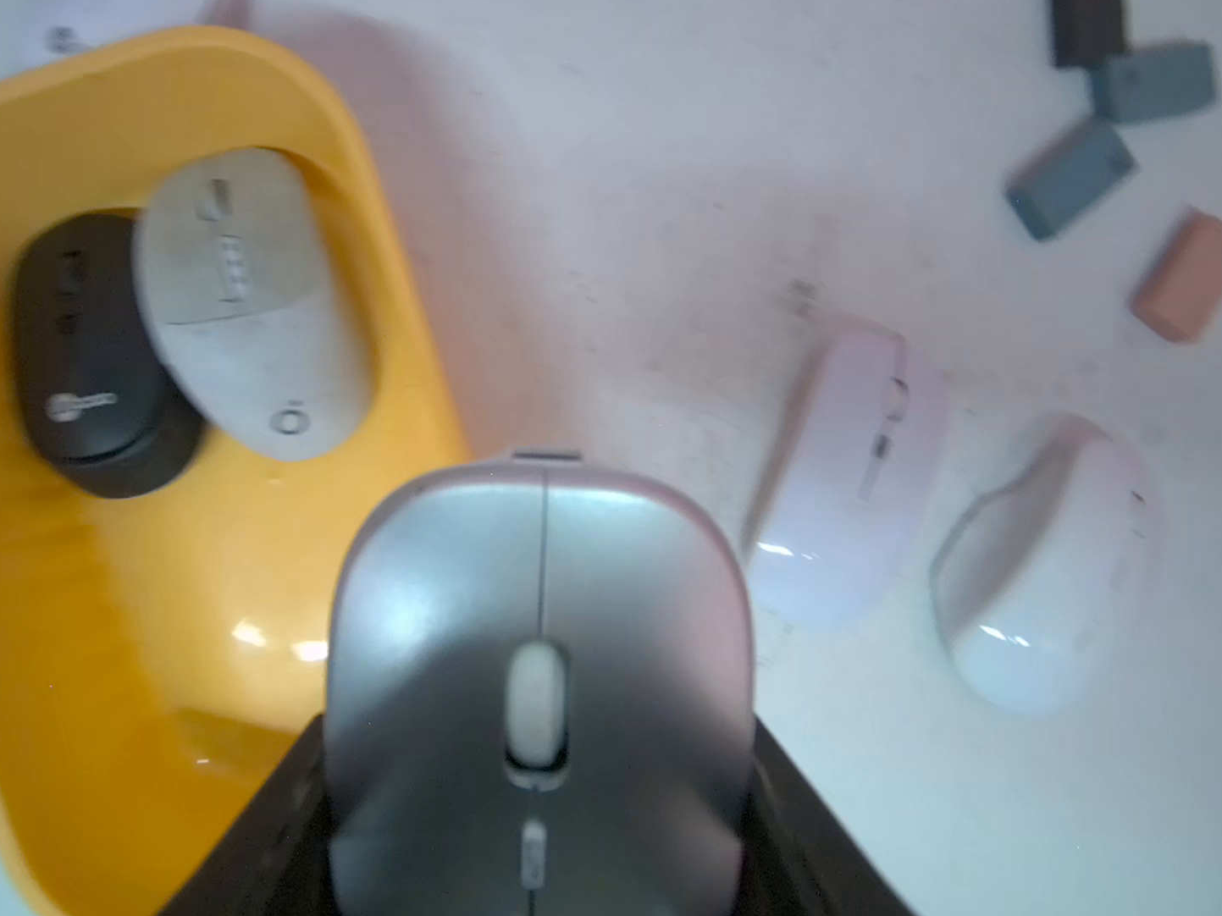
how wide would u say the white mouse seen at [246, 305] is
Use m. Something like 0.061 meters.
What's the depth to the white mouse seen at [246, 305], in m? 0.187 meters from the camera.
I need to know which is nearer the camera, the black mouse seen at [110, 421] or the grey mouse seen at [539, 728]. The grey mouse is closer.
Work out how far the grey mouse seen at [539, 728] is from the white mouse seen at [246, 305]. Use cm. I get 16.5 centimeters.
